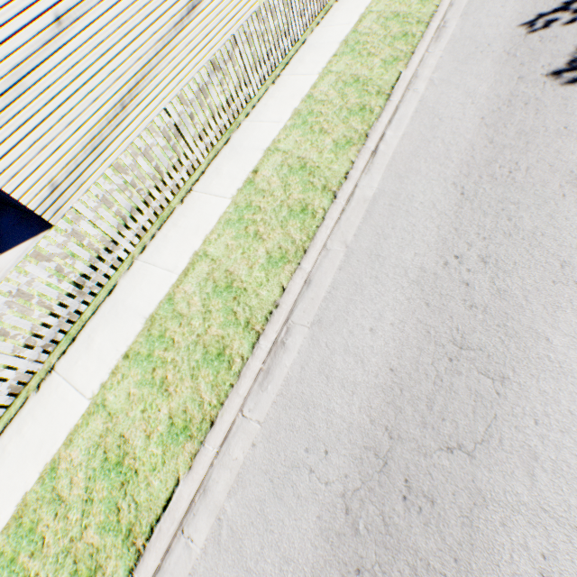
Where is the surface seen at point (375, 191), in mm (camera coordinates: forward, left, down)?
(4770, -1438, -1602)

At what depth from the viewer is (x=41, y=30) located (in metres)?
5.78

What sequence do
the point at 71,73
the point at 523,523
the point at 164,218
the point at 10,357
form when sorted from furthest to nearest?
the point at 71,73 > the point at 164,218 > the point at 10,357 > the point at 523,523

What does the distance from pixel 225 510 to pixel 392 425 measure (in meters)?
2.06

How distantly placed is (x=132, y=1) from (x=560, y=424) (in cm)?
1119

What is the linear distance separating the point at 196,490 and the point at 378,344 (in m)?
2.73

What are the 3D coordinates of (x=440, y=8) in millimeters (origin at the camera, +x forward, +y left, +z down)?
(6730, -3544, -6531)

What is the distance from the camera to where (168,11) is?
770cm

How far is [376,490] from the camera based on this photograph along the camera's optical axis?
2891mm

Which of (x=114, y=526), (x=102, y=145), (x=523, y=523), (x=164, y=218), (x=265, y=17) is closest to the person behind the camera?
(x=523, y=523)

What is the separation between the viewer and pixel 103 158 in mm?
7383

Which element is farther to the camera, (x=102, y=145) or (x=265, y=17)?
(x=102, y=145)

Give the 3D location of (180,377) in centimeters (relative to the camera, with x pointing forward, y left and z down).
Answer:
(397, 148, 122)

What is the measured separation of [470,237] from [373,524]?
11.7 feet

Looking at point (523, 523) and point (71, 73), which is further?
point (71, 73)

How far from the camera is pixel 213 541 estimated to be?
307cm

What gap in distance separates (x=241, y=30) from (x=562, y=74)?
618 cm

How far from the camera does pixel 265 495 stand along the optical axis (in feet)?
10.3

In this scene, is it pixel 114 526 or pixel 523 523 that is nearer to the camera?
pixel 523 523

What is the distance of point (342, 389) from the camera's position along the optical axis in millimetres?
3439

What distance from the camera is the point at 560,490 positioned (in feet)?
8.32

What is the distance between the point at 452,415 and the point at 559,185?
3481 mm

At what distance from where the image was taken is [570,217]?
3666 mm
